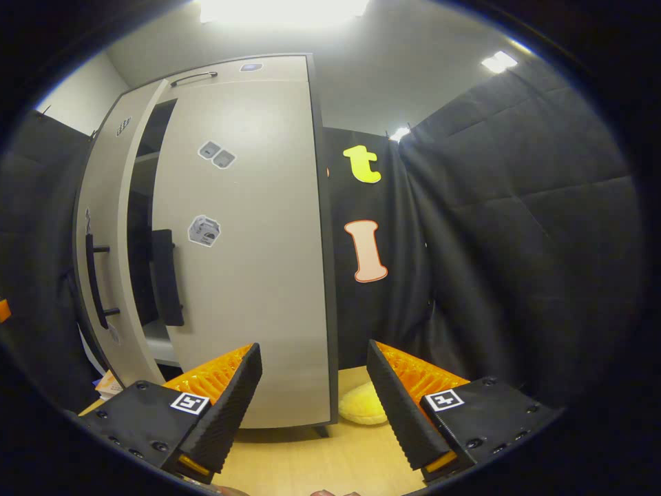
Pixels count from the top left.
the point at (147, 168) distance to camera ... 11 in
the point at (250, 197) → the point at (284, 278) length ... 5 in
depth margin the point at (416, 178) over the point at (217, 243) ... 30 in
